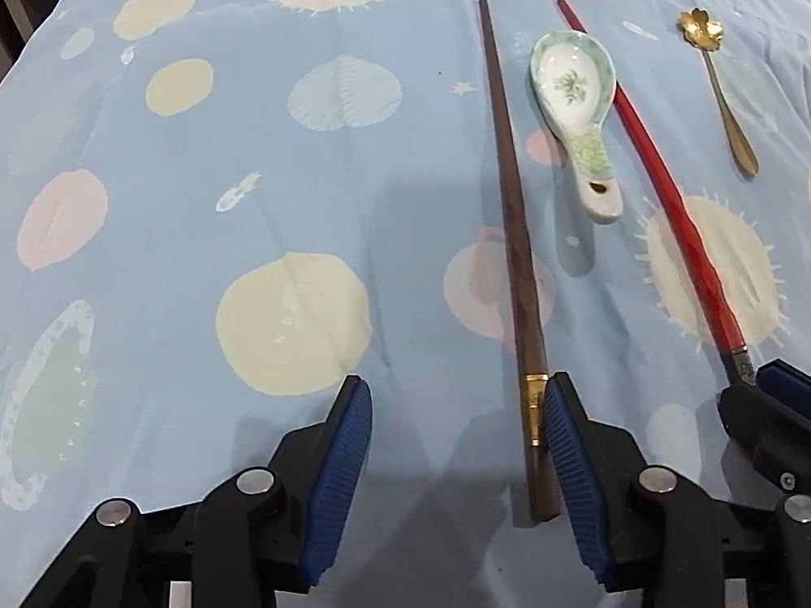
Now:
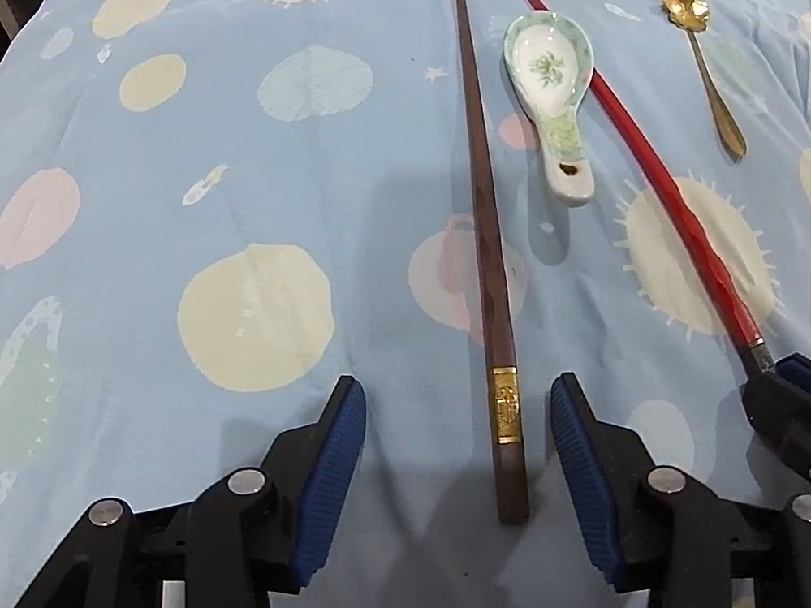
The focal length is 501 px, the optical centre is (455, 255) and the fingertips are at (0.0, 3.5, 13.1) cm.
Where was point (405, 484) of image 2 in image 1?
[442, 484]
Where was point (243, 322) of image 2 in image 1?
[283, 329]
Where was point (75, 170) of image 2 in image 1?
[101, 173]
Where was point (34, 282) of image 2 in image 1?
[61, 284]
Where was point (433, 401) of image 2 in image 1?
[469, 406]
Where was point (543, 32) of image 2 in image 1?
[567, 50]
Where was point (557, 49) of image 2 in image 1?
[580, 67]
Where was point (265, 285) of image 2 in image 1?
[303, 292]
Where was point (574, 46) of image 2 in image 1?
[596, 65]
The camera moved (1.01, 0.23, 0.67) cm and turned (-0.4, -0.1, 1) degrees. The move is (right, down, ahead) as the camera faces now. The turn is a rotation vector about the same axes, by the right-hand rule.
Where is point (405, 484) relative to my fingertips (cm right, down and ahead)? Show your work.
Same point in image 1: (442, 484)
Lens distortion: noticeable, but triangulation still works here
Without the rotation = (442, 484) rotated by (0.4, 0.1, -1) degrees = (447, 480)
Shift in x = 447 - 405 = 42 px
Pixels from centre = 447 - 455 = -8 px
Depth = (focal length · move right - pixels from centre · move ahead) / shift = (501 · 1.01 - (-8) · 0.67) / 42 = (506.01 - (-5.36)) / 42 = 511.37 / 42 = 12.2 cm
Right of the camera ≈ -1.3 cm
Down from the camera ≈ 6.0 cm
Offset = (right, down, depth) - fingertips = (-1.3, 6.0, 12.2) - (0.0, 3.5, 13.1) = (-1.3, 2.5, -0.9) cm
If I closed now, would that point be between the fingertips? no
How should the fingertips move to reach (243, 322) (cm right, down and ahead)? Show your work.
Same point in image 1: (283, 329)
Lens distortion: too large to triangulate
Depth by eye ≈ 13.2 cm
Right of the camera ≈ -6.0 cm
Down from the camera ≈ 1.9 cm
Offset = (right, down, depth) - fingertips = (-6.0, 1.9, 13.2) - (0.0, 3.5, 13.1) = (-6.0, -1.6, 0.1) cm
If I closed now, would that point be between the fingertips? no
